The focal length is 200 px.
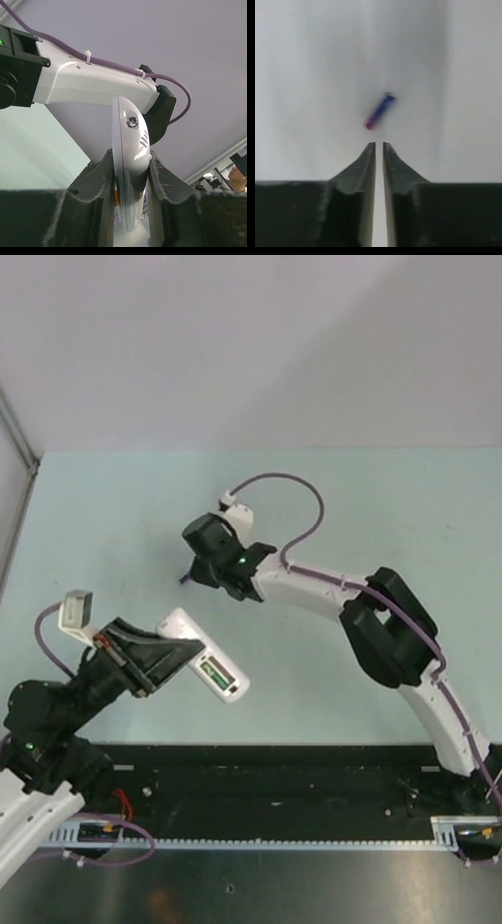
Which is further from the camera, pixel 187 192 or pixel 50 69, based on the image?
pixel 50 69

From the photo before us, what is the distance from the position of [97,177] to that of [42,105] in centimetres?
78.9

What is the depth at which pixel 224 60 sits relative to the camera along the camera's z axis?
0.766m

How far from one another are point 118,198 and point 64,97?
16.0 cm

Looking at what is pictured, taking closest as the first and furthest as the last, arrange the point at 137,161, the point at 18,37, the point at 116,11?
the point at 137,161, the point at 18,37, the point at 116,11

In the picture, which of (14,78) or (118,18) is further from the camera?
(118,18)

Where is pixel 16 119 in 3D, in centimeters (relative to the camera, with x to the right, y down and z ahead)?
(-31.9, -1.3, 61.5)

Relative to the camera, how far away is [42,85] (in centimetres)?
22.0

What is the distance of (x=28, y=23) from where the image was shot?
853 millimetres

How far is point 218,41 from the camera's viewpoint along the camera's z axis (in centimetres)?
75.9

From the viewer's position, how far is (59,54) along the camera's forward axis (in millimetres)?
238

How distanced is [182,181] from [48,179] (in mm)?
535

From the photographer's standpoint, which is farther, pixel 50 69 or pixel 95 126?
pixel 95 126

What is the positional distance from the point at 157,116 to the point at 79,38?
65.4 cm

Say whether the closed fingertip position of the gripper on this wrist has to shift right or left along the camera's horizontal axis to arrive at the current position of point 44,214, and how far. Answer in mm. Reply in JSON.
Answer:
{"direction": "left", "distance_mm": 20}

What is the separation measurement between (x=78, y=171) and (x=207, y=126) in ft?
1.766

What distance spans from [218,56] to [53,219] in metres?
0.873

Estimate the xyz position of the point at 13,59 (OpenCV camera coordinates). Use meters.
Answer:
(-0.101, -0.059, 0.190)

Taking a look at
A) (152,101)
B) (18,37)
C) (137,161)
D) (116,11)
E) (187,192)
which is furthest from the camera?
(116,11)

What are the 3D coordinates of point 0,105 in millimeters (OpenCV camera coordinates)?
(-121, -17, 204)

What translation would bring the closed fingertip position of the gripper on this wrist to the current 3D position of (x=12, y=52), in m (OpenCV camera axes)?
(-0.111, -0.085, 0.044)

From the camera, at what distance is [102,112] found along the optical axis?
0.875 m

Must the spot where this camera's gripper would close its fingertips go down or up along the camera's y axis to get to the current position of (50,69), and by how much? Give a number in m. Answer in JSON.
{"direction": "up", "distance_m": 0.075}

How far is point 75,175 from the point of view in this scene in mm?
681

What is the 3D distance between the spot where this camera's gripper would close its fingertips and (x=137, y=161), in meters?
0.036

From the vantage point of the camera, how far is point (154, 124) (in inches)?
13.49

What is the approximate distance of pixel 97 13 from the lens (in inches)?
31.87
